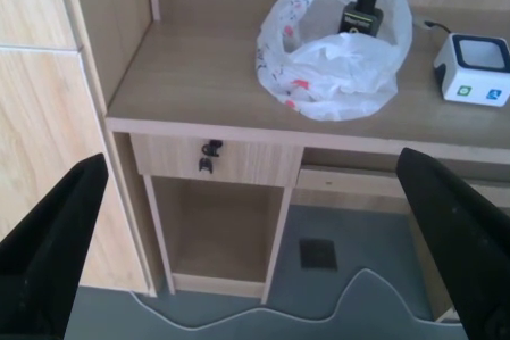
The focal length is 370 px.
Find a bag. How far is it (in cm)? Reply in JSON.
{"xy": [335, 42], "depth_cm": 45.8}
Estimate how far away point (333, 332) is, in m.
0.959
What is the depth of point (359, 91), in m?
0.514
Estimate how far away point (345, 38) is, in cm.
45.7
